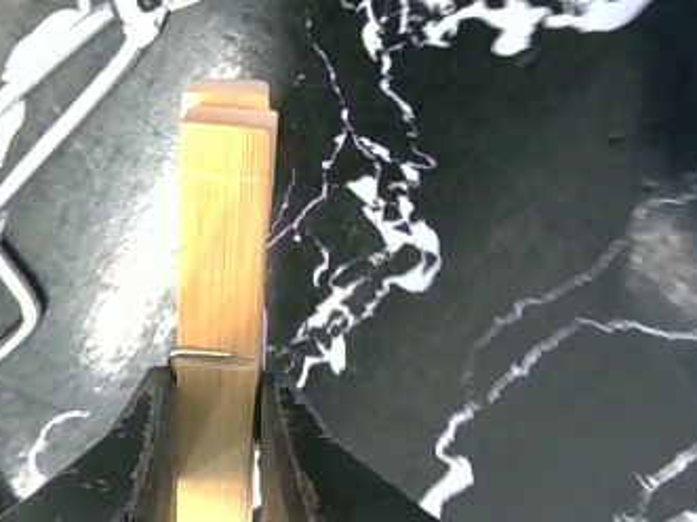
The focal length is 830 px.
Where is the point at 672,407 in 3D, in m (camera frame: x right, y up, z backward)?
(0.078, -0.036, -0.212)

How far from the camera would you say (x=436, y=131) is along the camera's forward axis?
0.606ft

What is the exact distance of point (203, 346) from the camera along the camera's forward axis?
13.0 cm

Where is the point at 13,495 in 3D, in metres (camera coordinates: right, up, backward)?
(-0.096, -0.068, -0.225)

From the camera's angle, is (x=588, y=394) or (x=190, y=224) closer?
(x=190, y=224)

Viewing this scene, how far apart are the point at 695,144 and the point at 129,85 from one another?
123 millimetres

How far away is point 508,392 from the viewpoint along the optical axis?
0.690 feet

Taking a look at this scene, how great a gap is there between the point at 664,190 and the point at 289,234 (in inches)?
3.25

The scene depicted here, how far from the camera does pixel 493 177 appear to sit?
0.19 metres

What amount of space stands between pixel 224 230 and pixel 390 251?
0.08 metres

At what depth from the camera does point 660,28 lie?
0.18 metres

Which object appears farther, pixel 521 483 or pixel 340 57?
pixel 521 483

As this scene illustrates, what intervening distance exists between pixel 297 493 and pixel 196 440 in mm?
52

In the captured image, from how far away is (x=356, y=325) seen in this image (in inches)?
7.99

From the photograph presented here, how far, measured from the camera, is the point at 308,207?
7.53 inches

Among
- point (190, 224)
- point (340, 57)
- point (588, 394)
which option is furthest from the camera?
point (588, 394)

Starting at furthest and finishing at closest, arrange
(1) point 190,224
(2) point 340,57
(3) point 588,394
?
(3) point 588,394 → (2) point 340,57 → (1) point 190,224

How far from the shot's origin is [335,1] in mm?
174

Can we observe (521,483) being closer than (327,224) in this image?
No

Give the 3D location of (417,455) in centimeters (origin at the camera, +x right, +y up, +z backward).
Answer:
(1.7, -5.1, -21.8)

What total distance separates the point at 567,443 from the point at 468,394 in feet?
0.09

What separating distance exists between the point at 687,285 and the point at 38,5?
0.519ft

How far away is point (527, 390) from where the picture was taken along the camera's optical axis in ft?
0.69
